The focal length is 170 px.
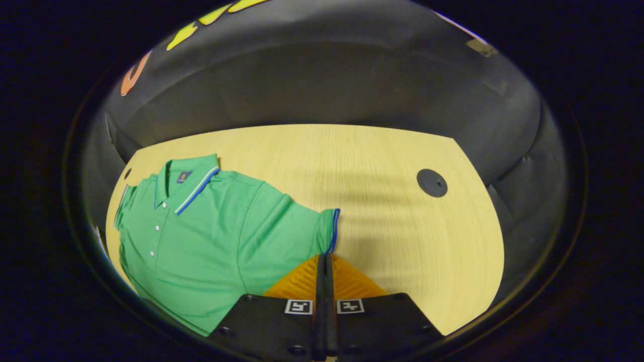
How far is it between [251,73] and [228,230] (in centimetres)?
27.9

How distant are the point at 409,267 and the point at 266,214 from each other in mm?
167

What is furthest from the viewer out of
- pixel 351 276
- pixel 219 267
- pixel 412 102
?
pixel 412 102

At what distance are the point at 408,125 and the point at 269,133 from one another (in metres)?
0.277

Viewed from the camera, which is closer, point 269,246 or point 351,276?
point 351,276

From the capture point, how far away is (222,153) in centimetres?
24.7

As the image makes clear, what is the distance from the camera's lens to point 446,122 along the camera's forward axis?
0.245 meters

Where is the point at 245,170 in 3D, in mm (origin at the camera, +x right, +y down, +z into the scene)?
(-113, -25, 218)

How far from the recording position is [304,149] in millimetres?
242

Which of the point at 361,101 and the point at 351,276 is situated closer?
the point at 351,276

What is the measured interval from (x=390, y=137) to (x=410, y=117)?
0.075 meters

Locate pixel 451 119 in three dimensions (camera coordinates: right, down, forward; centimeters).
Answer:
(27.3, -15.7, 23.2)

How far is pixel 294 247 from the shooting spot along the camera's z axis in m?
0.150

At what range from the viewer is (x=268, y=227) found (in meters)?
0.163

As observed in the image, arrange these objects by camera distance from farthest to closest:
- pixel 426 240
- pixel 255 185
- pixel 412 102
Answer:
pixel 412 102 → pixel 255 185 → pixel 426 240

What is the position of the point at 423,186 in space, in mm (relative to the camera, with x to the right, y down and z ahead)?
(139, 2, 191)

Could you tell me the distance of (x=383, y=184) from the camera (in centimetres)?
19.5

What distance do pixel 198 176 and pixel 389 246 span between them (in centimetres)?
28.5

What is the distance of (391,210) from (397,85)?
23.3cm

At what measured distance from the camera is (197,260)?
12.1 centimetres

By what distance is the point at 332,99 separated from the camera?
0.815 ft

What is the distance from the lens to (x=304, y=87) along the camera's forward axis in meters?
0.226

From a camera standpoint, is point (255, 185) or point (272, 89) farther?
point (272, 89)
